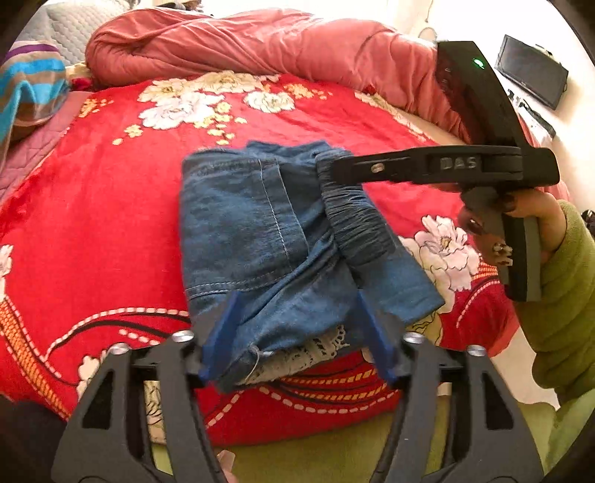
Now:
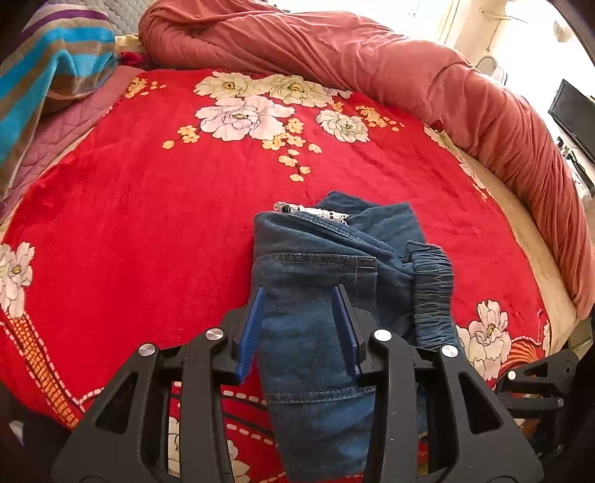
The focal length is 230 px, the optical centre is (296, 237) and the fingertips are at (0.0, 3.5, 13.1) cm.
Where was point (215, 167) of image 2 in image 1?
[155, 148]
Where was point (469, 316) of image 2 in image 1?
[413, 227]
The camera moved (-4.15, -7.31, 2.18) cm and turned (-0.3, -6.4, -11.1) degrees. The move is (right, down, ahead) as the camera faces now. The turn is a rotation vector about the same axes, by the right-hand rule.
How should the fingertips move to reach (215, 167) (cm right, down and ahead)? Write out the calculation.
Same point in image 1: (155, 148)
Lens distortion: too large to triangulate
Depth by eye ≈ 25.0 cm
Right of the camera ≈ -9.6 cm
Down from the camera ≈ -8.4 cm
Offset = (right, down, depth) - fingertips = (-9.6, -8.4, 25.0) - (0.0, 3.5, 13.1) = (-9.6, -11.9, 11.9) cm
If I closed now, would that point be between the fingertips? no
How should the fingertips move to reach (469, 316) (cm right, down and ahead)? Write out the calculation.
Same point in image 1: (413, 227)
Lens distortion: too large to triangulate
Depth by eye ≈ 19.5 cm
Right of the camera ≈ 19.6 cm
Down from the camera ≈ 8.9 cm
Offset = (right, down, depth) - fingertips = (19.6, 8.9, 19.5) - (0.0, 3.5, 13.1) = (19.6, 5.4, 6.4) cm
If I closed now, would that point be between the fingertips? no
